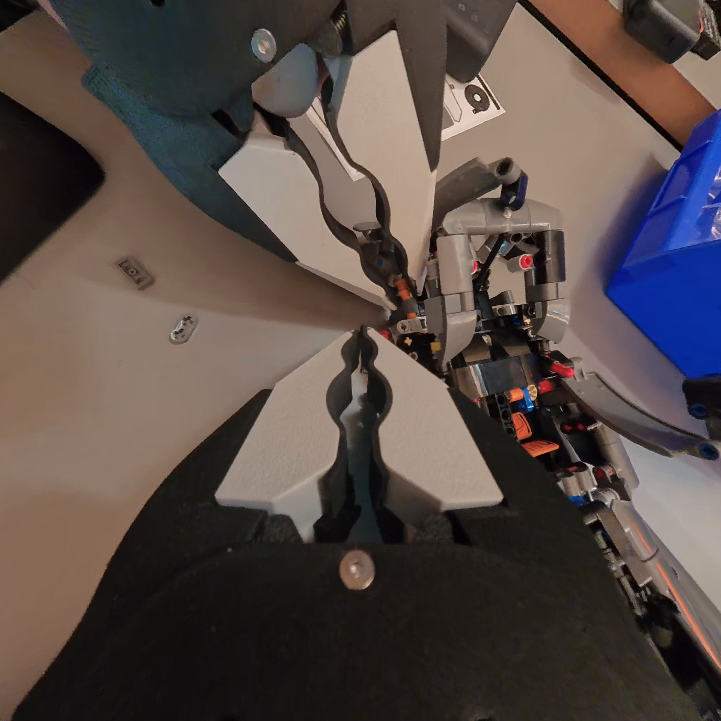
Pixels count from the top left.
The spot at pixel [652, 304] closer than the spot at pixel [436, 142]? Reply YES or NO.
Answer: NO
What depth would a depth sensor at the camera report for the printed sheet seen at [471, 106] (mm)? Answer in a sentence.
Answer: The camera is 239 millimeters from the printed sheet seen at [471, 106].
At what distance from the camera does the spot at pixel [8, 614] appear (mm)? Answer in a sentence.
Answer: It's 118 millimeters away.
